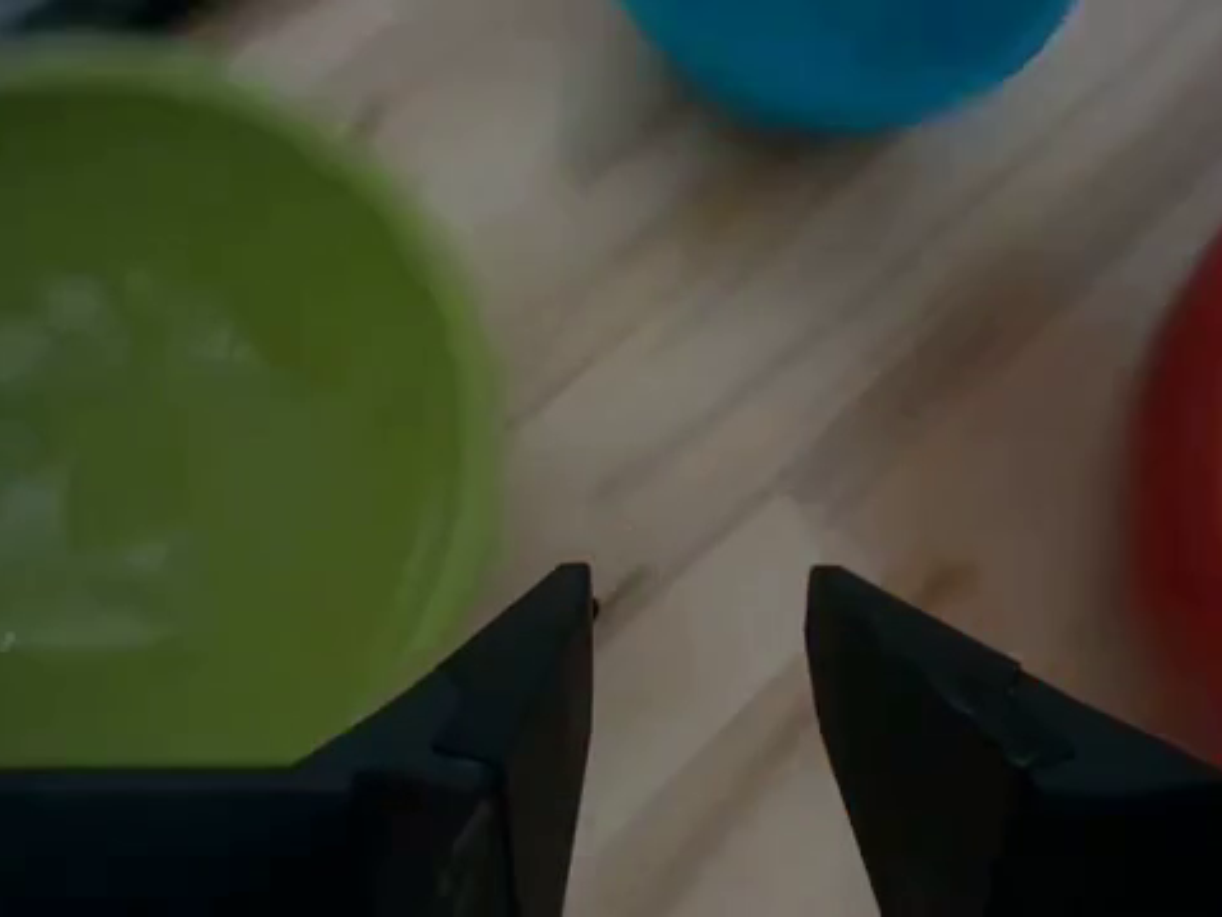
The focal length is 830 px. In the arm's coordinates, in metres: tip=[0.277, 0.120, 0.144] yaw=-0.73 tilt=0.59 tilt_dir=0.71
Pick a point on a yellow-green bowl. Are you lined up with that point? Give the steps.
Yellow-green bowl: at (103, 408)
Going straight down, the gripper lands at: (634, 644)
Gap right in the picture ≈ -0.159 m
Gap up in the picture ≈ 0.067 m
Picture right, in the arm's axes = (cos(yaw), sin(yaw)) = (cos(-0.73), sin(-0.73)) = (0.745, -0.667)
Picture up, in the arm's axes = (-sin(yaw), cos(yaw)) = (0.667, 0.745)
Move = gap right × picture right + gap up × picture up = -0.159 × (0.745, -0.667) + 0.067 × (0.667, 0.745) = (-0.074, 0.156) m
New position = tip + move = (0.277, 0.120) + (-0.074, 0.156) = (0.203, 0.276) m
Length of the move = √((-0.074)² + 0.156²) = 0.173 m
Lined up (within 0.02 m)? 0.173 ≥ 0.02, so no
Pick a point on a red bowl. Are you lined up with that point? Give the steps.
Red bowl: at (1185, 485)
Going straight down, the gripper lands at: (634, 644)
Gap right in the picture ≈ 0.117 m
Gap up in the picture ≈ 0.032 m
Picture right, in the arm's axes = (cos(yaw), sin(yaw)) = (cos(-0.73), sin(-0.73)) = (0.745, -0.667)
Picture up, in the arm's axes = (-sin(yaw), cos(yaw)) = (0.667, 0.745)
Move = gap right × picture right + gap up × picture up = 0.117 × (0.745, -0.667) + 0.032 × (0.667, 0.745) = (0.109, -0.054) m
New position = tip + move = (0.277, 0.120) + (0.109, -0.054) = (0.386, 0.066) m
Length of the move = √(0.109² + (-0.054)²) = 0.122 m
Lined up (within 0.02 m)? 0.122 ≥ 0.02, so no
